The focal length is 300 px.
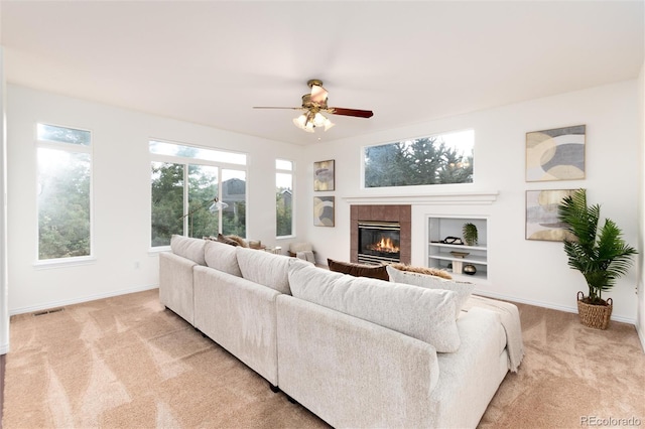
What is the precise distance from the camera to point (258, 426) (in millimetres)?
1755

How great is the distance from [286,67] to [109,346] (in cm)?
310

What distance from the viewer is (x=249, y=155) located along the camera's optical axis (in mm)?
5891

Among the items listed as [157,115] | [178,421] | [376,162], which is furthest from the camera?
[376,162]

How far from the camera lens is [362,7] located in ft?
7.04

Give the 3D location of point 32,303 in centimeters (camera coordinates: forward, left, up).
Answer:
(365, 352, -108)

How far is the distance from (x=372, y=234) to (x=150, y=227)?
3.82 metres

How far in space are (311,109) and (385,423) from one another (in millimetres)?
2803

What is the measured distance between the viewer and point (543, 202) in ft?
12.6

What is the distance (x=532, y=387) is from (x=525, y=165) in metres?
2.89

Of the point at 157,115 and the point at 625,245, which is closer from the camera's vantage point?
the point at 625,245

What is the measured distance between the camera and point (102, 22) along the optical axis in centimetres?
233

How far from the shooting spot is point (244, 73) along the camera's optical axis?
3146mm

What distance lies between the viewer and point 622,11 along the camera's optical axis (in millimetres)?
2156

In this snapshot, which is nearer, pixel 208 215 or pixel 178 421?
pixel 178 421

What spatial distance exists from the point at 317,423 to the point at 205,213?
424 centimetres

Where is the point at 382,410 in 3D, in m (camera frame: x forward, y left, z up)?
(1.43, -0.28, -0.93)

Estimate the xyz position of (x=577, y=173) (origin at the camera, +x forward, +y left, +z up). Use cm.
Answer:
(361, -306, 49)

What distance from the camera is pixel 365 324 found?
4.98 feet

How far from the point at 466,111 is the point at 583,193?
5.92 feet

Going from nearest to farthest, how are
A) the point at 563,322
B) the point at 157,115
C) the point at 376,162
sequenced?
1. the point at 563,322
2. the point at 157,115
3. the point at 376,162

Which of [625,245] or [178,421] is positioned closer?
[178,421]

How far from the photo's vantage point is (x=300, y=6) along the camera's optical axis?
213cm
